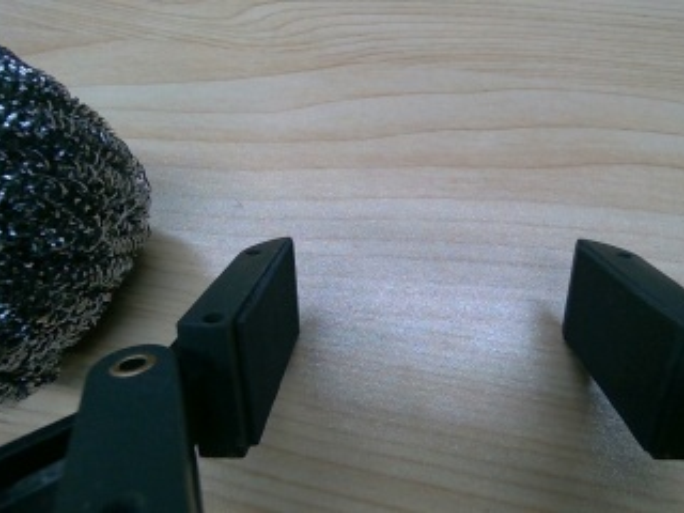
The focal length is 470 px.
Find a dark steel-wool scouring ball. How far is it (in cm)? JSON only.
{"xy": [48, 187], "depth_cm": 7.6}
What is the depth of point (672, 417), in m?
0.067
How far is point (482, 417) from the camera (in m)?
0.098
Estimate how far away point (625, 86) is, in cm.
14.7
